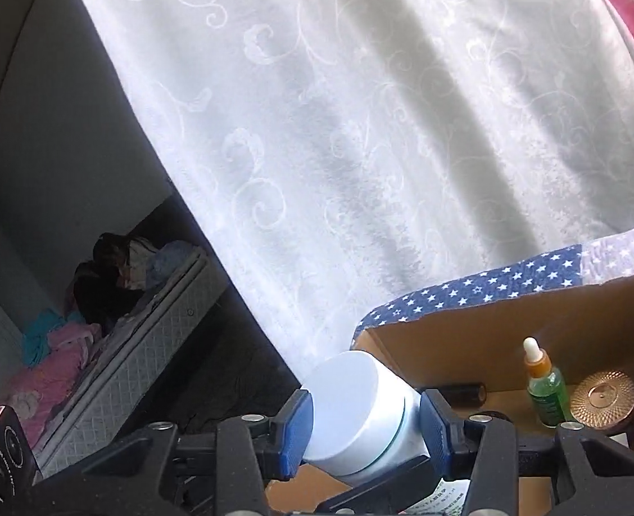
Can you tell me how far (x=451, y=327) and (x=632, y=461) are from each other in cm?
31.7

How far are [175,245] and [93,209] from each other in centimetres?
92.8

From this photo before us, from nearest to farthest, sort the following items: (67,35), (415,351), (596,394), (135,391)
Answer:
1. (596,394)
2. (415,351)
3. (135,391)
4. (67,35)

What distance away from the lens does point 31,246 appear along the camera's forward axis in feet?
11.191

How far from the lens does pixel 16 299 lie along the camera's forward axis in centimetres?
340.4

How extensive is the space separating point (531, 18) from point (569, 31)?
0.097m

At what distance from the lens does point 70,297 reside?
2527 millimetres

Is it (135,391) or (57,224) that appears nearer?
(135,391)

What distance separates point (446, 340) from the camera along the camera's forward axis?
1.250ft

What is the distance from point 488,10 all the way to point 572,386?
0.891 meters

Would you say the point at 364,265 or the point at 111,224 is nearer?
the point at 364,265

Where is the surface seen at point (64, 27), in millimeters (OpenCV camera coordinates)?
(-1659, -1503, 2037)

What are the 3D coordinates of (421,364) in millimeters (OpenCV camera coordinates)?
(109, 110, 418)

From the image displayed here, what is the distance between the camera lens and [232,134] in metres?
0.563

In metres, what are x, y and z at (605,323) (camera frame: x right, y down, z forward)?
(0.229, 0.048, 0.275)

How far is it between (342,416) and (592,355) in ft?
0.917

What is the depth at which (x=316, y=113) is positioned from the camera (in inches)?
24.65

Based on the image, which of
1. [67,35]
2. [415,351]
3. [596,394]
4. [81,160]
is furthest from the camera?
[81,160]

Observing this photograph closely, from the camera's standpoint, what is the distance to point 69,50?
2.113m

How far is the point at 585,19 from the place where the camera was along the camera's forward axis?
2.414 feet

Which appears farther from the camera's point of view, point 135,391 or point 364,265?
point 135,391

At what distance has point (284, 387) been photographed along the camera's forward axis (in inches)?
63.86

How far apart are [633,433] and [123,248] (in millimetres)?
2789
